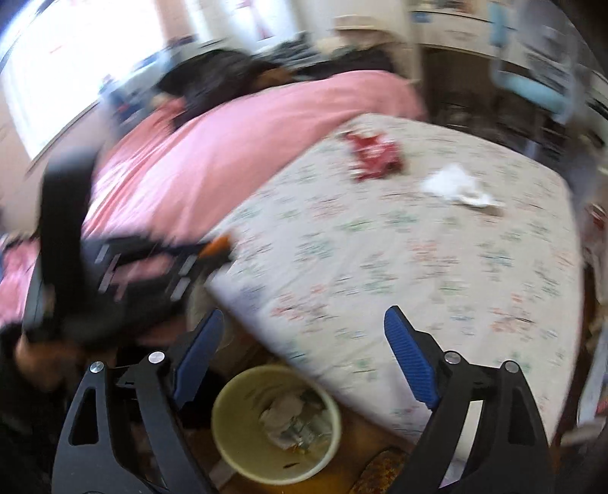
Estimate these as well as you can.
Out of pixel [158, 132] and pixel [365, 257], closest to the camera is pixel [365, 257].
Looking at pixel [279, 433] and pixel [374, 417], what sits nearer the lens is pixel [374, 417].
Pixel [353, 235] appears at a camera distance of 26.9 cm.
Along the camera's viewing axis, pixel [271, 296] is 23.8 cm out.
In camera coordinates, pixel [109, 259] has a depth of 13.1 cm.
